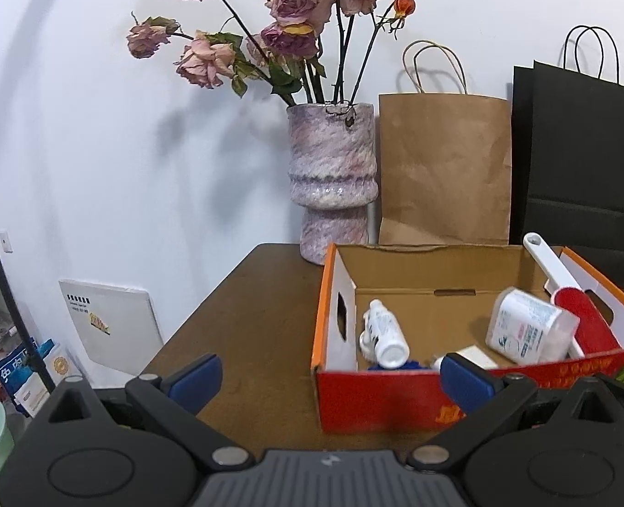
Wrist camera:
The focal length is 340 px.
In camera coordinates, the spot at 136,50 has a depth of 40 cm.
The segment joining the printed label at 529,326 and the spot at 227,179 has a length of 56 cm.
The camera is separated from the black paper bag at 591,172 by 36 cm.
Of the white bottle at 385,330 and the brown paper bag at 444,167, nearest the camera position is the white bottle.
The distance from the camera to the printed label at 529,326 is 26 cm.
Seen from the camera, the white handle at 553,263 lies at a depth of 34 cm.
The distance between the camera and the spot at 227,179 comes out to 63 cm.
Judging by eye, the spot at 520,177 is 43 cm from the camera.
